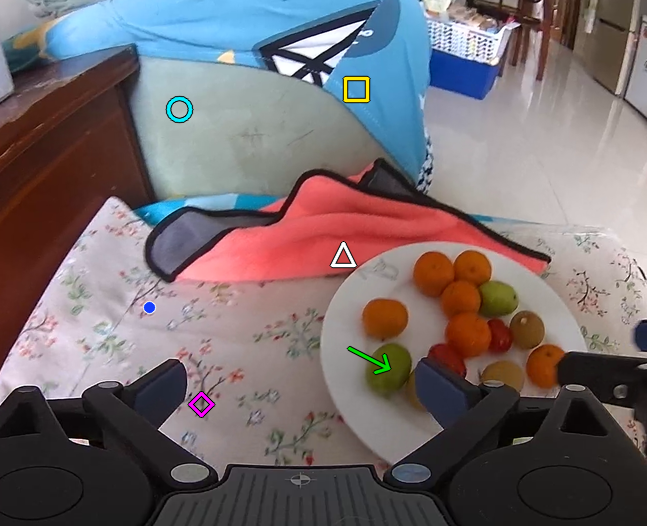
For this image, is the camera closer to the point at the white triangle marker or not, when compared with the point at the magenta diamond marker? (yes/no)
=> No.
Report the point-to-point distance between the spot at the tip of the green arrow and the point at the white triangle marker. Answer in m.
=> 0.119 m.
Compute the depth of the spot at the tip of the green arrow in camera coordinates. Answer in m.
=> 0.221 m.
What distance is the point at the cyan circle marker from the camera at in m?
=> 0.358 m.
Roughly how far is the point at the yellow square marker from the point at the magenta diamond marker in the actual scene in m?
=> 0.288 m.
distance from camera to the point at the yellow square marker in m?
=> 0.316 m.
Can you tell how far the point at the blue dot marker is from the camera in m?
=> 0.292 m.
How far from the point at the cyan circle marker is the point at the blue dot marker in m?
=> 0.213 m.
